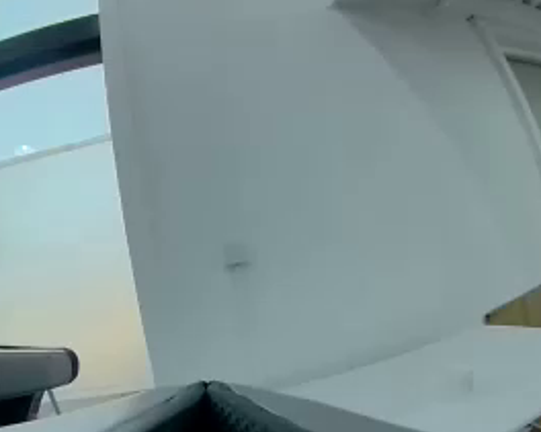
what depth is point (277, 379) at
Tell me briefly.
Depth: 1.05 metres.

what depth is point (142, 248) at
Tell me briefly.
Depth: 1.03 metres.

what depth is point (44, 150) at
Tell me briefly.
Depth: 1.34 metres.

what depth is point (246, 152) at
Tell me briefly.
Depth: 1.22 metres.

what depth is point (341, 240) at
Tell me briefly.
Depth: 1.23 metres.

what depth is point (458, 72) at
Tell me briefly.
Depth: 1.67 metres.

